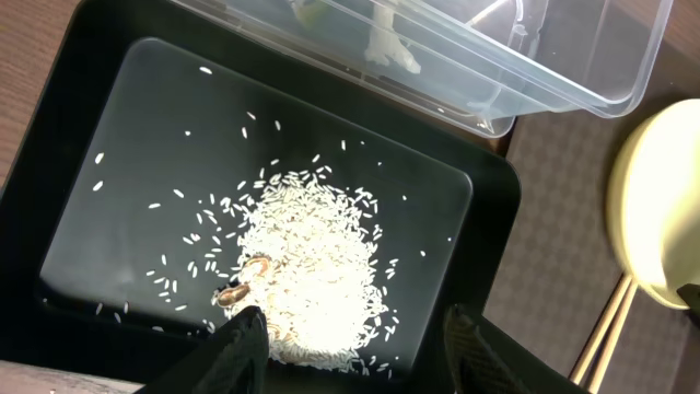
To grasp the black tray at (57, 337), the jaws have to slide left.
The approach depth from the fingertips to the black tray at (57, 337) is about 6cm.
